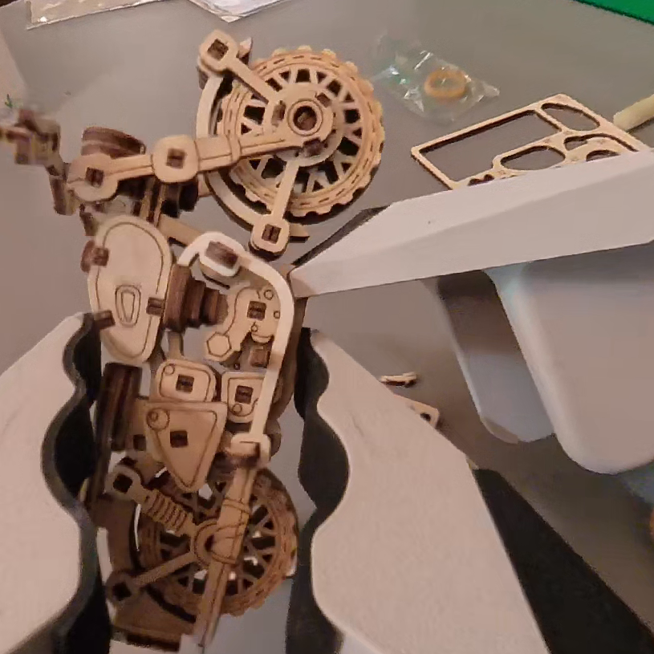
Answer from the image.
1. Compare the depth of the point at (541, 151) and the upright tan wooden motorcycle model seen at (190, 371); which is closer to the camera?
The upright tan wooden motorcycle model seen at (190, 371)
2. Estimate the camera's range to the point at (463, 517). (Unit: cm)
8.7cm
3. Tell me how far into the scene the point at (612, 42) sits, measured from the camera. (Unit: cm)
40.4cm
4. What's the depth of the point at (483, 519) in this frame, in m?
0.087m
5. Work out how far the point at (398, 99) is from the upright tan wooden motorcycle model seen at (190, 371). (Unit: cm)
28.1cm
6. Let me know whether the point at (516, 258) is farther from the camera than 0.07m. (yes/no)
Yes
